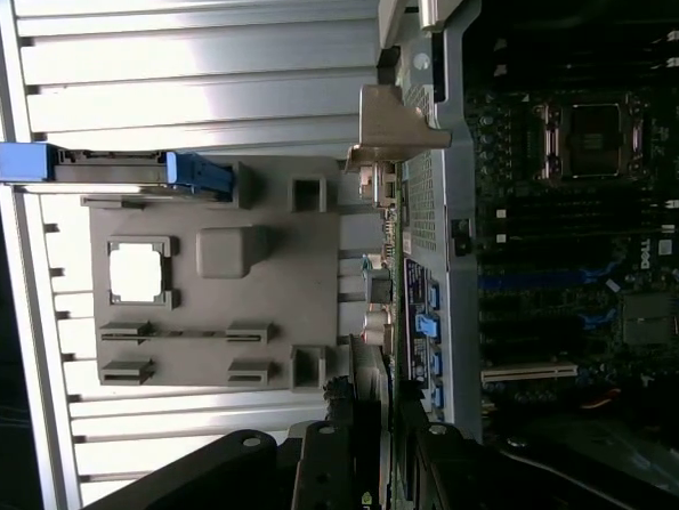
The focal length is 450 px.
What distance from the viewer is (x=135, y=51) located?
1.293ft

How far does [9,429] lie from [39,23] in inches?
53.34

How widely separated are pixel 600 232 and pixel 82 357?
481mm

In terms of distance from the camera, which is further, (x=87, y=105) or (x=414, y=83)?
(x=87, y=105)

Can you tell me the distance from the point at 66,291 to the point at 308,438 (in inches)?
15.39

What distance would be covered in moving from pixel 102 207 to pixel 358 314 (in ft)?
0.768

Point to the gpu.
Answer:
(380, 330)

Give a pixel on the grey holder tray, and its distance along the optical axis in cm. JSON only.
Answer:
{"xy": [281, 296], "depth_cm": 40.5}

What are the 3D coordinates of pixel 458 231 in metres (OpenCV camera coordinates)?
(0.063, -0.013, 0.237)

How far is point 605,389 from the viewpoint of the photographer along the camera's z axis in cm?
39.0

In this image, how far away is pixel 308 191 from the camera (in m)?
0.372

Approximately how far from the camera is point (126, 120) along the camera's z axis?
39.9 cm

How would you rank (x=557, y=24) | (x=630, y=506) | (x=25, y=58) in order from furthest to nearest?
(x=25, y=58) > (x=557, y=24) > (x=630, y=506)

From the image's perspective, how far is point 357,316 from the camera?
0.413 meters

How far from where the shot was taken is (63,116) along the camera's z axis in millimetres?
400

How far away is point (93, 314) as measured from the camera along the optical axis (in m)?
0.412

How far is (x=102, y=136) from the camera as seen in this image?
40.1 centimetres

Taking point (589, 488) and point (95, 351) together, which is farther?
point (95, 351)

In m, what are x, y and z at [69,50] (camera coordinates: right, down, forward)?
(-0.235, -0.177, 0.395)
